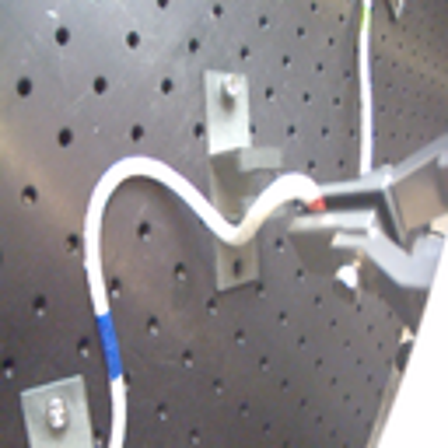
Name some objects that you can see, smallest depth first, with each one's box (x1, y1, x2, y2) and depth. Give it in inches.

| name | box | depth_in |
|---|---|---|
| gray metal bracket | [21, 374, 94, 448] | 5.2 |
| gray metal bracket | [203, 70, 284, 290] | 6.5 |

